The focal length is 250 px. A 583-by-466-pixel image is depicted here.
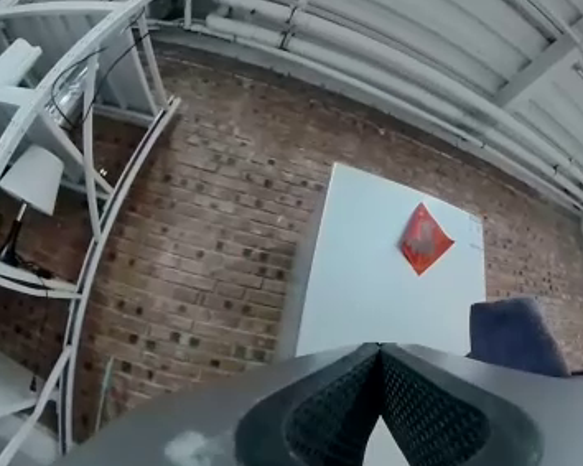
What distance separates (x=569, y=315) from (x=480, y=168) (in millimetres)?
1612

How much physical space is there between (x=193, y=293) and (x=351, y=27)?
5.981 ft

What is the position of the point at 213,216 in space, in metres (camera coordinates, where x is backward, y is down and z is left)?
(-1.183, -0.073, 0.359)

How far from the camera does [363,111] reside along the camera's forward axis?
4.937ft

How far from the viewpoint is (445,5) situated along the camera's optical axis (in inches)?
38.20

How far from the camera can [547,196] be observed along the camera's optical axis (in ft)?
5.32

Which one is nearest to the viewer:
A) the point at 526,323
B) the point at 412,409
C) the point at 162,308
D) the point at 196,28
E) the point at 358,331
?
the point at 412,409

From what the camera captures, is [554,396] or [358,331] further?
[358,331]

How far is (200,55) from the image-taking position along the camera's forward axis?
4.808 feet

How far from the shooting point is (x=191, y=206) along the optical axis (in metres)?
1.19

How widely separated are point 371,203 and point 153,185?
1.05 metres

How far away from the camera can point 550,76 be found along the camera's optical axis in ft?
2.76

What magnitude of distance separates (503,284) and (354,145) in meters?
1.37

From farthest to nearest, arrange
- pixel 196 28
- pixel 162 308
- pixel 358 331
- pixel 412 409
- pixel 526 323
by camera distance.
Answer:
pixel 196 28
pixel 162 308
pixel 358 331
pixel 526 323
pixel 412 409

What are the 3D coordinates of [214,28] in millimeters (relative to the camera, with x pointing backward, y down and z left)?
(-1245, -1145, 521)

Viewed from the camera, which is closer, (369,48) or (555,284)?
(369,48)

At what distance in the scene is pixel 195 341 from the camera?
3.350 ft

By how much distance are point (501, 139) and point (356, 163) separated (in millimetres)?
1140

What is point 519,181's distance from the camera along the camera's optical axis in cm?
159.7

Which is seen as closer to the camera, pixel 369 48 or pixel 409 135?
pixel 369 48

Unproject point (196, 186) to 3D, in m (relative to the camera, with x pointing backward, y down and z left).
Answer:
(-1.214, -0.212, 0.454)

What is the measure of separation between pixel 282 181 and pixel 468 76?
1.58 m

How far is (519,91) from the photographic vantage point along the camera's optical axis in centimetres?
107.3
